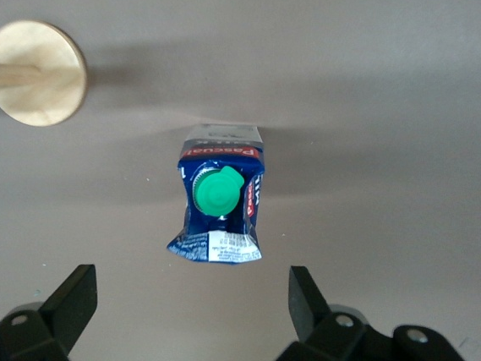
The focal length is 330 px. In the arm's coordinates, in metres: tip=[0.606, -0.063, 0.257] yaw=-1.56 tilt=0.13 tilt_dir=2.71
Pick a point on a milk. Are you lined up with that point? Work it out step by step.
Milk: pixel (219, 200)
Where the gripper would land: (203, 231)
Gap right in the image: about 0.011 m
Gap up in the image: about 0.024 m
Image right, in the arm's axes = (cos(yaw), sin(yaw)) = (cos(-1.56), sin(-1.56)) = (0.011, -1.000)
Image up, in the arm's axes = (-sin(yaw), cos(yaw)) = (1.000, 0.011)
Move = gap right * image right + gap up * image up = 0.011 * (0.011, -1.000) + 0.024 * (1.000, 0.011) = (0.024, -0.011) m
New position = tip + move = (0.606, -0.063) + (0.024, -0.011) = (0.630, -0.074) m
Distance to move = sqrt(0.024^2 + (-0.011)^2) = 0.026 m
Lined up (within 0.02 m)? 0.026 >= 0.02, so no
